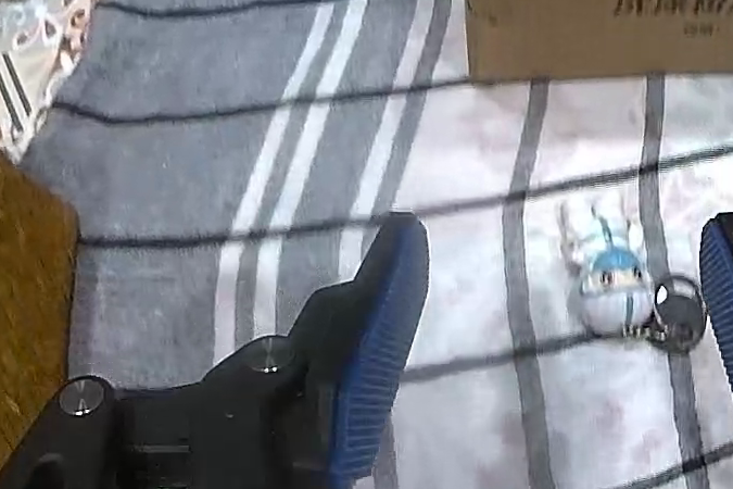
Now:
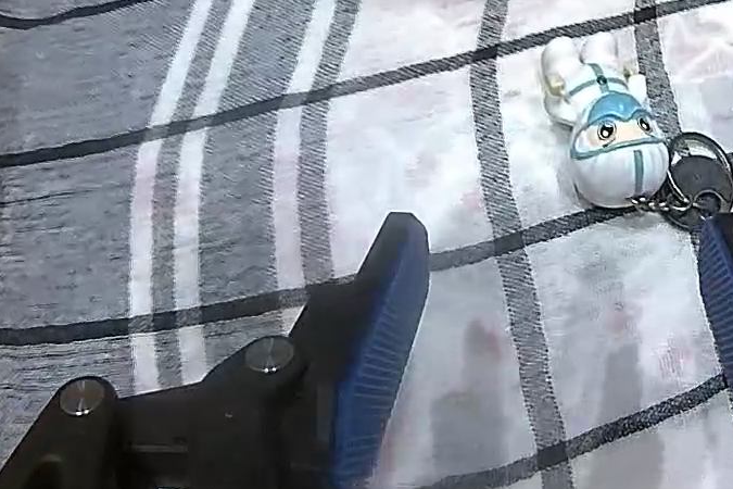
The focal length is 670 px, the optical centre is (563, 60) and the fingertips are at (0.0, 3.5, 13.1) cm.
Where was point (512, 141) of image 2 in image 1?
[532, 272]
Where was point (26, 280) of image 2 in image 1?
[119, 347]
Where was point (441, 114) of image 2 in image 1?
[476, 245]
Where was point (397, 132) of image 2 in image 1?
[440, 257]
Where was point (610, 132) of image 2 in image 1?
[610, 278]
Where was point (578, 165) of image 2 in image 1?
[583, 301]
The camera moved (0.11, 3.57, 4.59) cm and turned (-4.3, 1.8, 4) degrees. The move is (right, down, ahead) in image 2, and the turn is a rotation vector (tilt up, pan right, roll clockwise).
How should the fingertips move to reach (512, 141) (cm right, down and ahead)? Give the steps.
In image 1: (532, 272)
Lens distortion: too large to triangulate
Estimated depth ≈ 18.9 cm
Right of the camera = (x - centre x) · depth / focal length = (512 - 563) · 18.9 / 670 = -1.4 cm
Down from the camera = (y - centre y) · depth / focal length = (141 - 60) · 18.9 / 670 = 2.3 cm
From the fingertips = (right, down, depth) - fingertips = (-1.4, 2.3, 18.9) - (0.0, 3.5, 13.1) = (-1.4, -1.2, 5.8) cm
Would closing now pinch that exact spot? no
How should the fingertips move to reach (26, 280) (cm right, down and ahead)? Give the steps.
In image 1: (119, 347)
Lens distortion: too large to triangulate
Estimated depth ≈ 14.6 cm
Right of the camera ≈ -16.3 cm
Down from the camera ≈ 6.7 cm
From the fingertips = (right, down, depth) - fingertips = (-16.3, 6.7, 14.6) - (0.0, 3.5, 13.1) = (-16.3, 3.2, 1.5) cm
Would closing now pinch that exact spot? no
